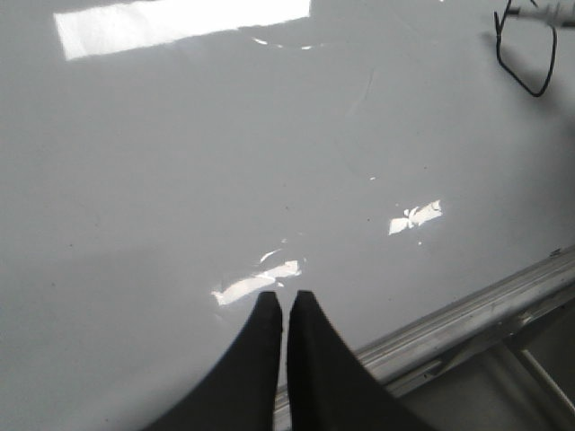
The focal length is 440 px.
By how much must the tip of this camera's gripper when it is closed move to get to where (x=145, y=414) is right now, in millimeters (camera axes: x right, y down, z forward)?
(-50, 44, 42)

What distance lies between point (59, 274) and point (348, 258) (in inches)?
4.61

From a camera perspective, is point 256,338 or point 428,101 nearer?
point 256,338

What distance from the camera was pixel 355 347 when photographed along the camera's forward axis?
0.192 meters

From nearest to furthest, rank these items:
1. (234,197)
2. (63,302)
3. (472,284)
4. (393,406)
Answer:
(393,406)
(63,302)
(234,197)
(472,284)

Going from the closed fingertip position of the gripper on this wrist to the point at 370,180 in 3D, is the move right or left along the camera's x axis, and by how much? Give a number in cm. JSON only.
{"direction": "right", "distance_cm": 4.0}

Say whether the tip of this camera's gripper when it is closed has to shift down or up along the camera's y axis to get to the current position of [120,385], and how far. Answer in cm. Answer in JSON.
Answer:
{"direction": "down", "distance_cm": 3.3}

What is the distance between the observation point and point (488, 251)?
0.237 metres

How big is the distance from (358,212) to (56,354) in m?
0.134

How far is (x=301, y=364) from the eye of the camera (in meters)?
0.083

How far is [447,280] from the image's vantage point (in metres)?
0.226

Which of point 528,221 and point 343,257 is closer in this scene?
point 343,257

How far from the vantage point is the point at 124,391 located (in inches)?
6.17

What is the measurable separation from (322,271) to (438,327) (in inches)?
2.83

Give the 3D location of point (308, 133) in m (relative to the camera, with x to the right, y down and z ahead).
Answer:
(0.010, -0.030, 0.207)

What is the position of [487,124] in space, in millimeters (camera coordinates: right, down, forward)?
(112, -41, 251)

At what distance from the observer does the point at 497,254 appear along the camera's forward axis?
0.785ft

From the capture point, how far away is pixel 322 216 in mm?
201

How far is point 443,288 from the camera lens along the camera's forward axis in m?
0.224

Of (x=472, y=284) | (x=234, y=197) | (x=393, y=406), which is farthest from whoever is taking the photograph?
(x=472, y=284)

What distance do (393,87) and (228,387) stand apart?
0.194 metres

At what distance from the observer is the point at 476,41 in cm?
25.6

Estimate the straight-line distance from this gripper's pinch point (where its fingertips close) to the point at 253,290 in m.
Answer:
0.067

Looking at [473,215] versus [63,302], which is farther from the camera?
[473,215]

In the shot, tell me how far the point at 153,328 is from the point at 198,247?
0.034 metres

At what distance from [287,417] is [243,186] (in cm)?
9.5

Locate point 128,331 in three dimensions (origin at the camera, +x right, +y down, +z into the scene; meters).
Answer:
(-0.057, 0.048, 0.160)
